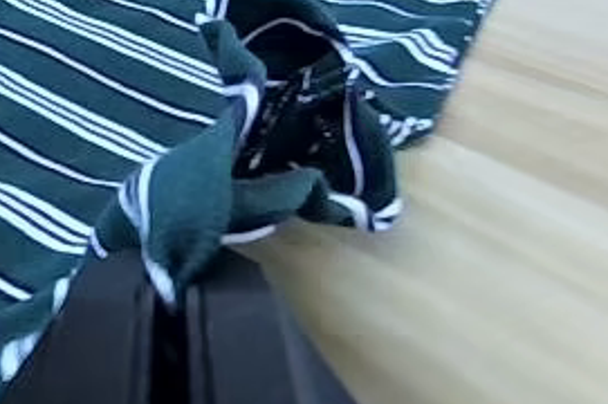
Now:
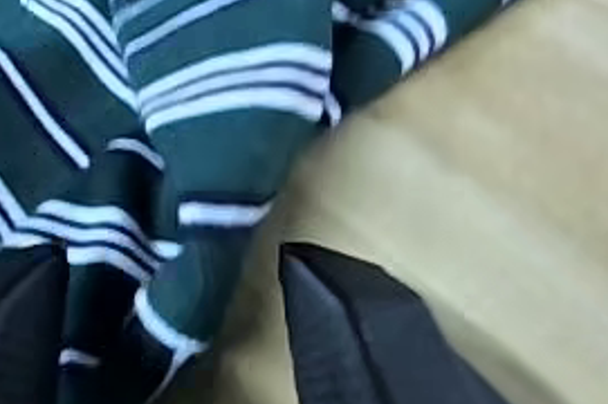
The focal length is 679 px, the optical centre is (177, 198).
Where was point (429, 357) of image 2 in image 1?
on the gripper
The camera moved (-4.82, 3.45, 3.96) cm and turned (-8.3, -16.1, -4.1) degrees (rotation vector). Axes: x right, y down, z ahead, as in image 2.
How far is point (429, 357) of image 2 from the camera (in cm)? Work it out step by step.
Same point in image 1: it moves with the camera, so can't triangulate
Depth ≈ 7.0 cm
